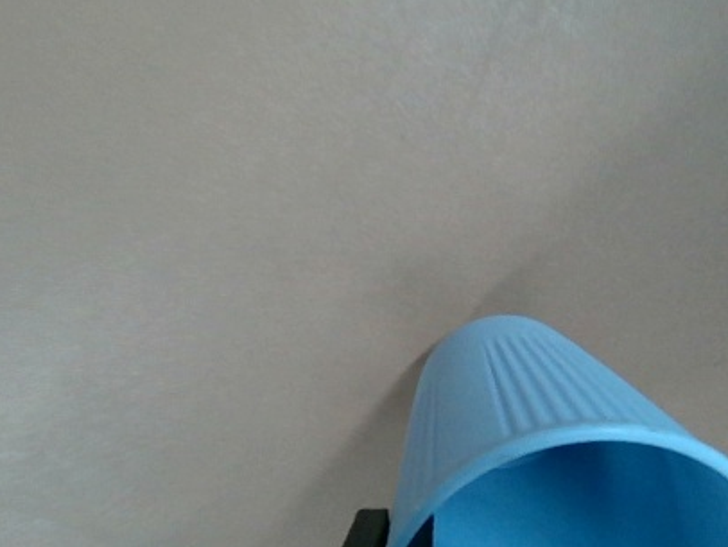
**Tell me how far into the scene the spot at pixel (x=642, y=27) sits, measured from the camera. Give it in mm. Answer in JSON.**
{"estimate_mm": 229}

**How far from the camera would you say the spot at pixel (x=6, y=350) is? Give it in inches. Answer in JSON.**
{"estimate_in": 9.5}

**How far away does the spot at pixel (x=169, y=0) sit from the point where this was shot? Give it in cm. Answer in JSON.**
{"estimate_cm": 22.9}

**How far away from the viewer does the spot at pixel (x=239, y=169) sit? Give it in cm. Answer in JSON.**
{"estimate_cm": 23.4}

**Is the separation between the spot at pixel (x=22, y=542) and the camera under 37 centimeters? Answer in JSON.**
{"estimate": true}

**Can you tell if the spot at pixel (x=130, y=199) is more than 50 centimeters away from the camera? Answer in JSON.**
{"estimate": false}

